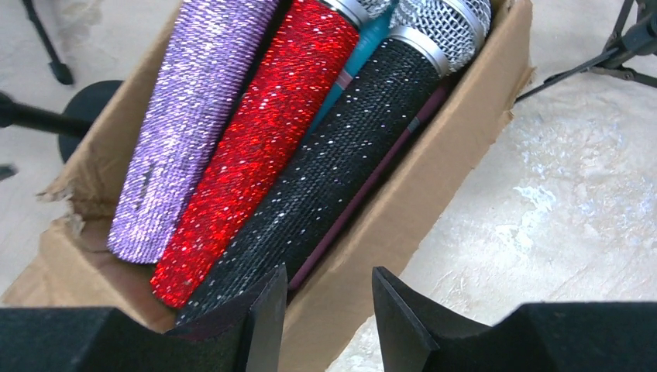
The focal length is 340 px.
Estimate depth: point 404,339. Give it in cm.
8.2 centimetres, roughly.

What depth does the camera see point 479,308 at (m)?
0.275 metres from the camera.

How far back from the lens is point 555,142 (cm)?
I'd say 27.3 centimetres.

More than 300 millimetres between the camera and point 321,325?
no

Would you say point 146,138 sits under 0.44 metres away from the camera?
yes

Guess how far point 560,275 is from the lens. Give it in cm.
Somewhere near 26.7 centimetres.

